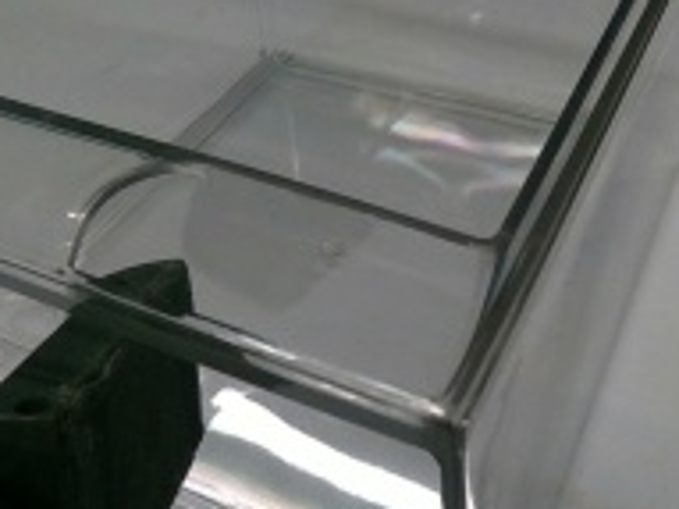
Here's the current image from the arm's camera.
(1) The surface at (620, 368) is how far from the camera in cm? Use a full sentence.
Solution: The distance between the camera and the surface at (620, 368) comes out to 18.4 centimetres.
(2) Tell me the distance from the viewpoint to the surface at (467, 62). In cm, please. Use a full sentence.
Solution: The depth of the surface at (467, 62) is 27.3 centimetres.
(3) Say which is nearer to the lens: the surface at (652, 215) or the surface at (236, 87). Use a full sentence.
Solution: Of the surface at (652, 215) and the surface at (236, 87), the one in front from the camera's view is the surface at (652, 215).
(4) How much distance lies between the surface at (236, 87) and the surface at (467, 62), point to point in cm? Use a full sentence.
Solution: The vector from the surface at (236, 87) to the surface at (467, 62) has a length of 8.3 centimetres.
(5) I'm wondering how far the surface at (399, 133) is from the surface at (286, 90). In cm, please. Use a full sentence.
Solution: The Euclidean distance from the surface at (286, 90) to the surface at (399, 133) measures 4.8 centimetres.
